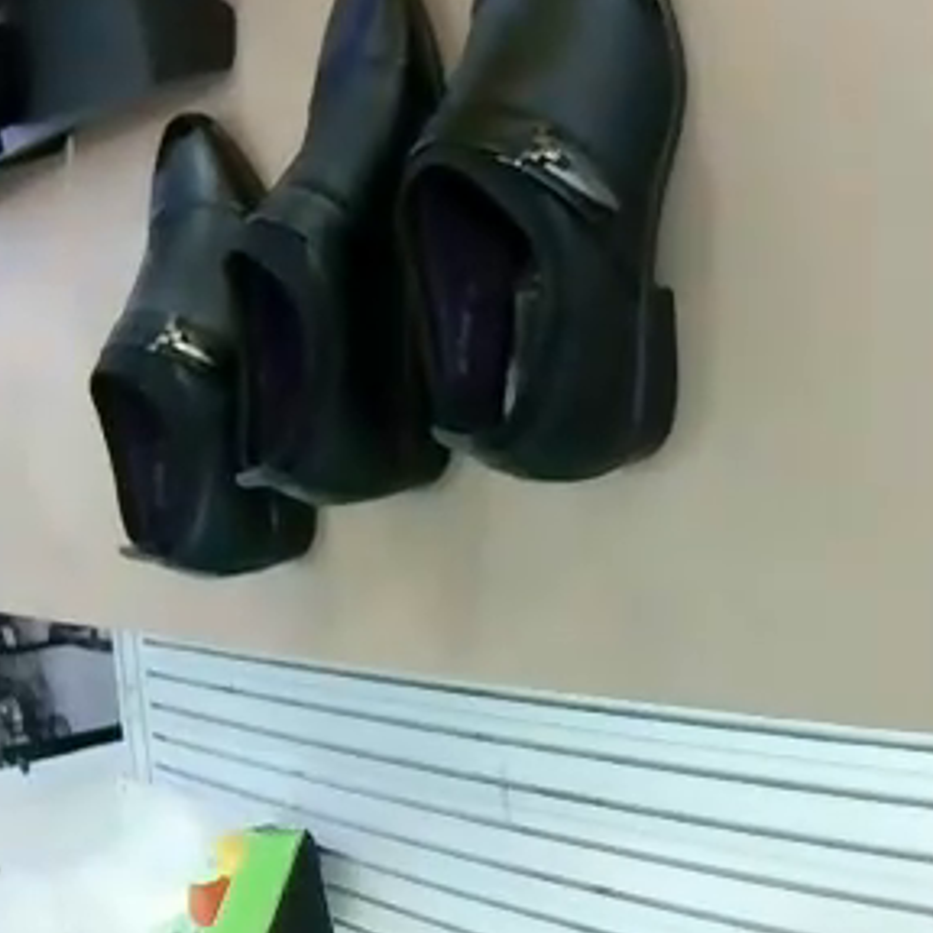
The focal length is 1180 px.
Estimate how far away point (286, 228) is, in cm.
48.9
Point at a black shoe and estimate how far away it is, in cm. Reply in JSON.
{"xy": [529, 212], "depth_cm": 41.5}
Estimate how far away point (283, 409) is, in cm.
51.5
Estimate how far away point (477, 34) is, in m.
0.460
